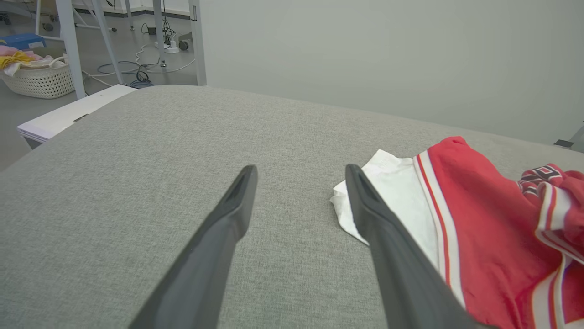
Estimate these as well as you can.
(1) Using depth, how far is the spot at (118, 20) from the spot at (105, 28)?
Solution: 175.1 cm.
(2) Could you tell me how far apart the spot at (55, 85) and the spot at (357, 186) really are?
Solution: 139.9 cm.
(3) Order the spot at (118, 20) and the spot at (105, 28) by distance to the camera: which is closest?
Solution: The spot at (105, 28).
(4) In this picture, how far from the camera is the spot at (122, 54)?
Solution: 151.6 cm.
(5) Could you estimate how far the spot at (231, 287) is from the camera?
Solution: 15.8 cm.
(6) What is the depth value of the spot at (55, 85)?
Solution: 93.0 cm.
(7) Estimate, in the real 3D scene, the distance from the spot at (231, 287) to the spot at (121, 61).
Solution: 176.4 cm.
